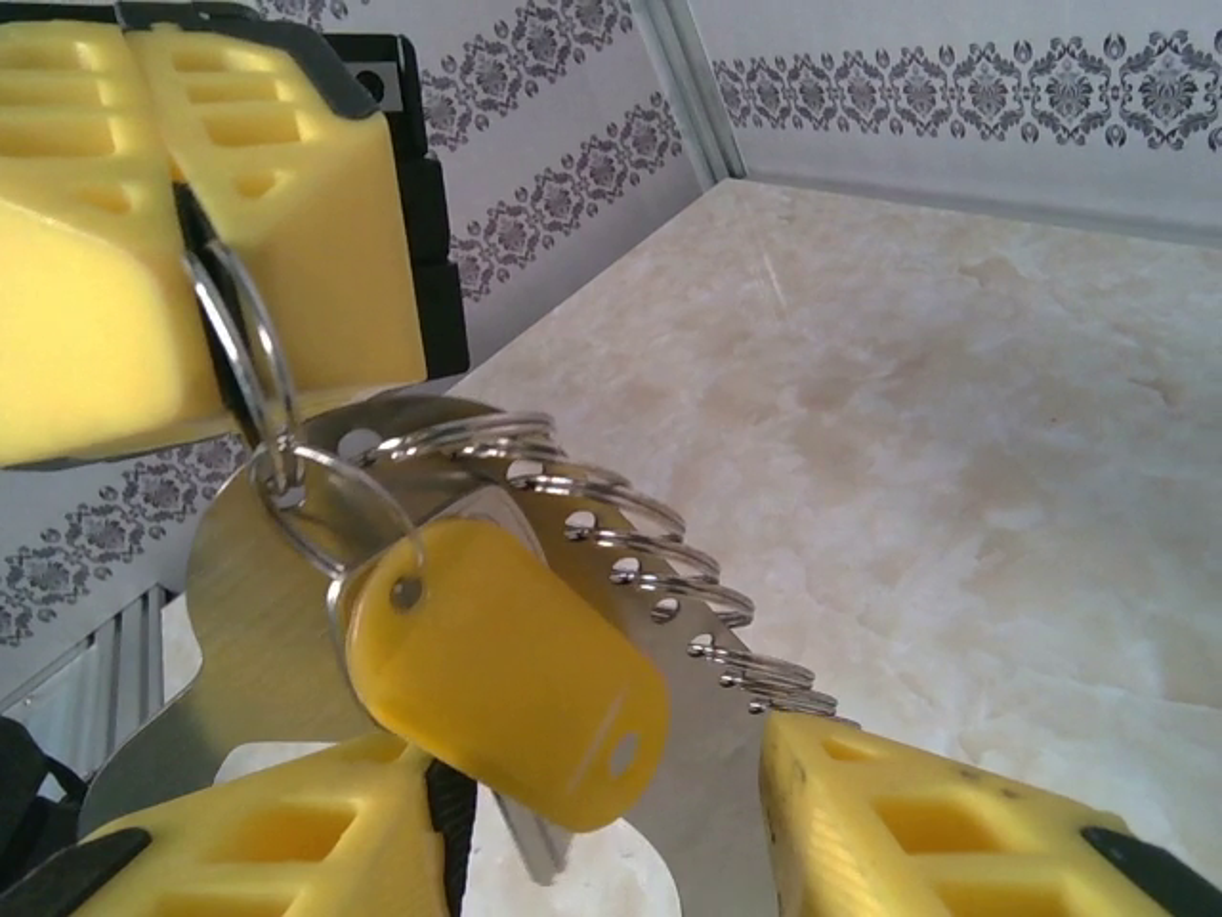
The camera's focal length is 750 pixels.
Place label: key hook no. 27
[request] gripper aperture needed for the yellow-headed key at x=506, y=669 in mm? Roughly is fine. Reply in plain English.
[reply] The yellow-headed key at x=506, y=669 has a width of 23 mm.
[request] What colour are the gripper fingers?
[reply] Yellow and black
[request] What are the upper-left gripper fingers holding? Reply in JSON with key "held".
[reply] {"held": "metal ring"}
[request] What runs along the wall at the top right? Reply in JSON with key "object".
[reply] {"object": "dark floral patterned band"}
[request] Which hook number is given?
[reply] The hook number given is 27.
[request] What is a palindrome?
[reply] A palindrome is a word or phrase that reads the same forwards and backwards.
